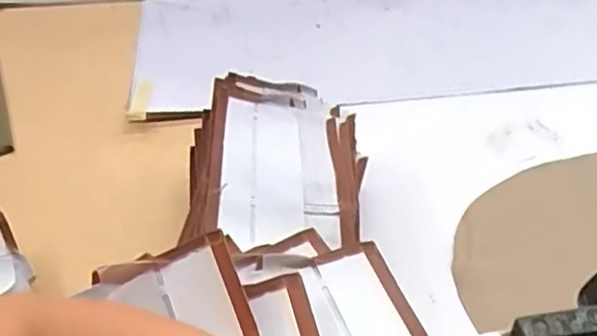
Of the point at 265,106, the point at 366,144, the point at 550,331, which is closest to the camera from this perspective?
the point at 550,331

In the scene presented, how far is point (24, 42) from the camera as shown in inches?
34.38

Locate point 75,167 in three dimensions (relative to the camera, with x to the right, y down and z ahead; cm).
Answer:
(-24.3, 0.0, 66.8)

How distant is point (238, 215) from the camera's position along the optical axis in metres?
0.454

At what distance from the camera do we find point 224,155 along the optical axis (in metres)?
0.484

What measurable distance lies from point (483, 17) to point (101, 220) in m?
0.540

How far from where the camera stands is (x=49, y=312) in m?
0.275

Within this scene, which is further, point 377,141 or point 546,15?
point 546,15

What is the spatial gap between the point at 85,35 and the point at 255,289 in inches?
24.81

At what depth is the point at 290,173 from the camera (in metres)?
0.486

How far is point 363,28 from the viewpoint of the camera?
0.794m

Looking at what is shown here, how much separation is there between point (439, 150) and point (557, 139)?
12.4 cm

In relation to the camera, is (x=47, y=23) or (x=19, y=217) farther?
(x=47, y=23)

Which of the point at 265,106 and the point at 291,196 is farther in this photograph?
the point at 265,106

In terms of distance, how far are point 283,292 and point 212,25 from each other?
533 millimetres

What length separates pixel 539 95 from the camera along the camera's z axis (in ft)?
2.223

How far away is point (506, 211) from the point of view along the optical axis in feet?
1.848

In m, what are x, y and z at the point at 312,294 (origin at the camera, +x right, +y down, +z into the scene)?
(0.008, 0.072, 0.347)

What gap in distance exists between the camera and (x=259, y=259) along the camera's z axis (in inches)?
14.78

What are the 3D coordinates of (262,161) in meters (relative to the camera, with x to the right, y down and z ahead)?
(-0.029, -0.005, 0.496)

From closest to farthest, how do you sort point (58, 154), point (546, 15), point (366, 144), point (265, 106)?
1. point (265, 106)
2. point (366, 144)
3. point (58, 154)
4. point (546, 15)

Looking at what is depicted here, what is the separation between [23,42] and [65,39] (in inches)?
2.48

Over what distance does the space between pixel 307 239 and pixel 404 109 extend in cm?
32.5
